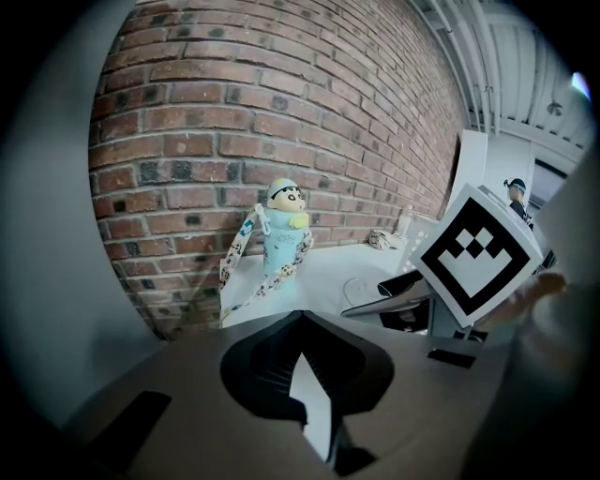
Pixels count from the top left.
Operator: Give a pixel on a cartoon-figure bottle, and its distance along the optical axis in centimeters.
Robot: [284, 234], 24 cm
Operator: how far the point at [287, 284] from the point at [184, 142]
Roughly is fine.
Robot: 38 cm.
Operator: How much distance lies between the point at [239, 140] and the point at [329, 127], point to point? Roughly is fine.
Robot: 25 cm.
